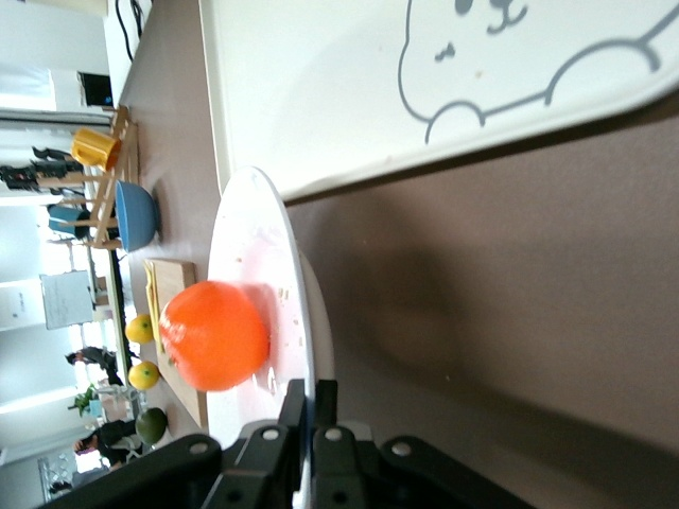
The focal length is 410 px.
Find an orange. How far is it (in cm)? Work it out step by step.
Pixel: (211, 335)
Edges: (187, 289), (241, 381)
Apparent span = √((241 − 187)² + (381 − 289)²) = 107 px
True span ≈ 6.6 cm
Depth = focal length × true span / apparent span = 410 × 6.6 / 107 = 25.3 cm
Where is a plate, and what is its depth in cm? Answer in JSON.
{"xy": [249, 233], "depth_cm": 25.0}
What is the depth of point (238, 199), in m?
0.24
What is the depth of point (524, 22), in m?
0.14
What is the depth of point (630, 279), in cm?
12.3
